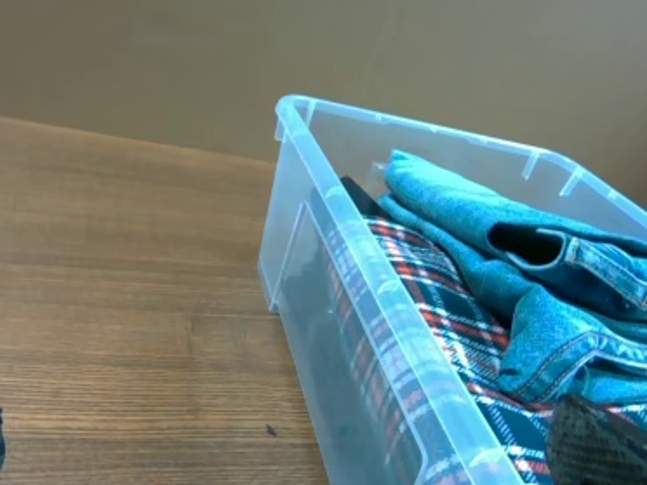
I'd like the distance from the camera to point (105, 390). Measure in m. Reply in plain English.
In camera coordinates, point (105, 390) has a depth of 0.305 m.

How far into the scene is point (122, 30), counting from the camera in m? Reply in plain English.
The camera sees point (122, 30) at a depth of 0.515 m.

Give the depth of point (272, 256) relative to the camera. Measure in m. Reply in plain English.
Judging by eye, point (272, 256) is 0.418 m from the camera.

Which lies at the greater depth: point (214, 346) or point (367, 341)? Reply in plain English.
Checking point (214, 346) against point (367, 341), the farther from the camera turns out to be point (214, 346).

Is point (298, 143) or is point (211, 96) the farther one from the camera? Reply in plain English.
Between point (211, 96) and point (298, 143), the one that lies farther from the camera is point (211, 96).

